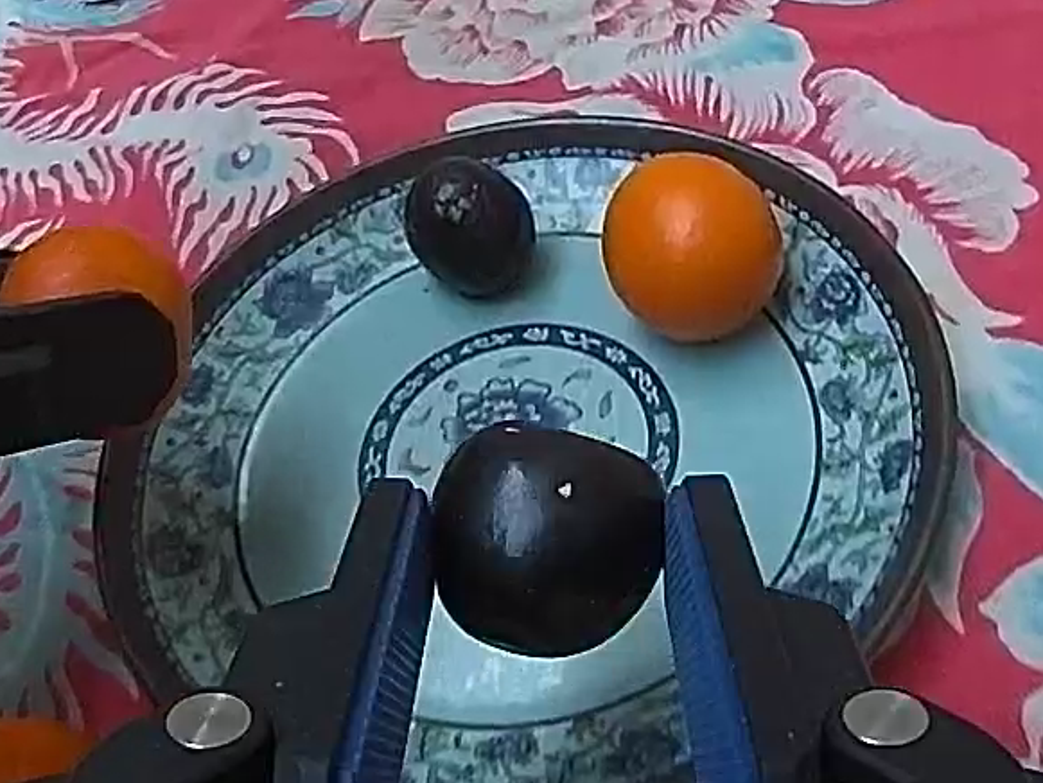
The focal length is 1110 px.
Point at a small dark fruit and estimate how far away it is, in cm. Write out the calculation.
Pixel: (467, 230)
Opposite edges: (470, 158), (470, 297)
Apparent size = 297 - 158 = 139 px
Physical size ~ 2.6 cm
Distance from the camera = focal length * physical size / apparent size = 1110 * 2.6 / 139 = 20.8 cm
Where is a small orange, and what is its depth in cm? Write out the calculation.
Pixel: (690, 248)
Opposite edges: (692, 151), (692, 343)
Apparent size = 343 - 151 = 192 px
Physical size ~ 3.3 cm
Distance from the camera = focal length * physical size / apparent size = 1110 * 3.3 / 192 = 19.1 cm
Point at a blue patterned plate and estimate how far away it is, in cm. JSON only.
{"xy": [858, 313], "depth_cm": 18.8}
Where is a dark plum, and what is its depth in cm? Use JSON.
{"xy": [552, 537], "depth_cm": 11.7}
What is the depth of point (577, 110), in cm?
25.6
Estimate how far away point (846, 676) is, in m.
0.086
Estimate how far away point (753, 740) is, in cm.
7.7
